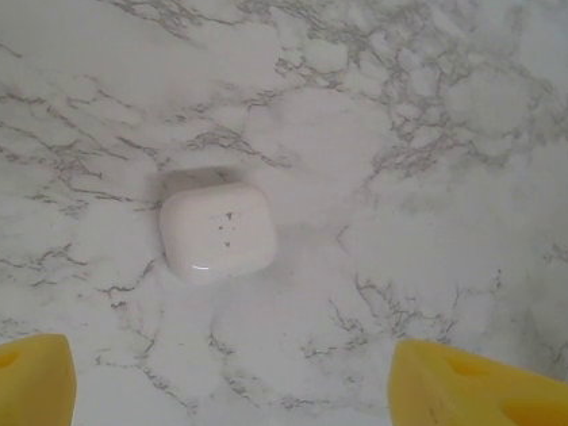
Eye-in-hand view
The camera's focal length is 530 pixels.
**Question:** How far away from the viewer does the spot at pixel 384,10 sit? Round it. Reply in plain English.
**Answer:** The camera sees the spot at pixel 384,10 at a depth of 40 cm.

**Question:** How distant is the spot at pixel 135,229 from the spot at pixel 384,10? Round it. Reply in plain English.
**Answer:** Measured in 3D, the distance from the spot at pixel 384,10 to the spot at pixel 135,229 is 26 cm.

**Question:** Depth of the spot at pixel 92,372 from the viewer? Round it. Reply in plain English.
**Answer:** The estimated depth of the spot at pixel 92,372 from the camera is 22 cm.

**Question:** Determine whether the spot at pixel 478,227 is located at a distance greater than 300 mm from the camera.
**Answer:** yes

